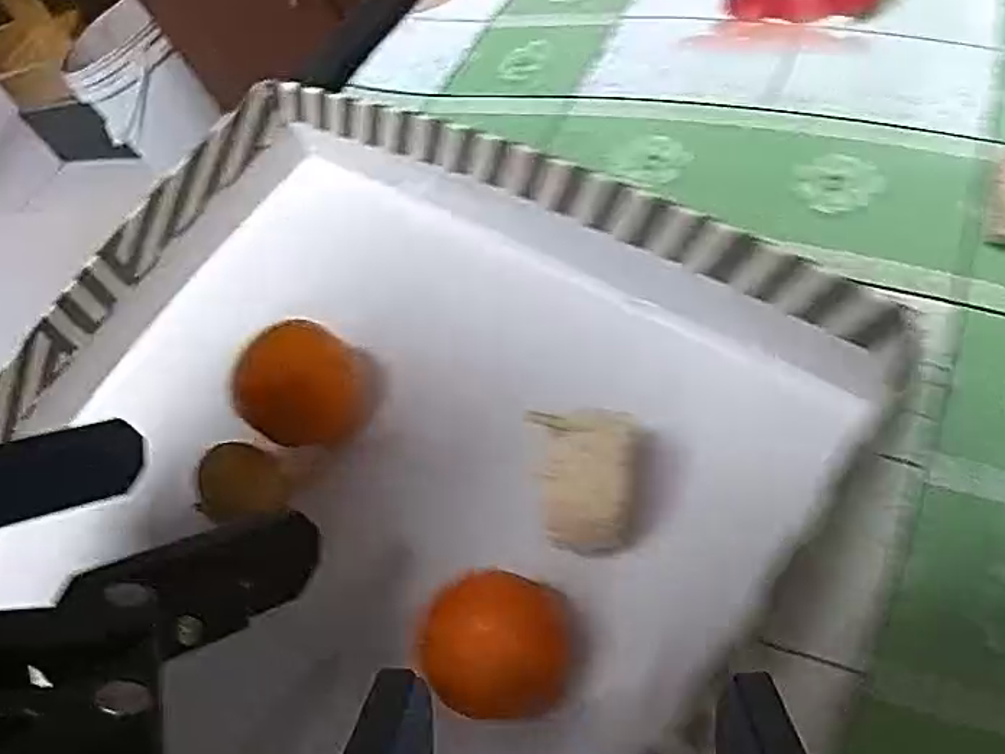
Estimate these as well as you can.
Any idea how wide the beige chunk @ column 587, row 471 is?
1: 4.0 cm
2: 2.0 cm
2
Any idea how wide the orange @ column 490, row 654 is?
1: 4.4 cm
2: 6.1 cm
3: 3.1 cm
3
how long is the beige chunk @ column 587, row 471
1: 1.9 cm
2: 3.0 cm
3: 4.6 cm
4: 1.2 cm
2
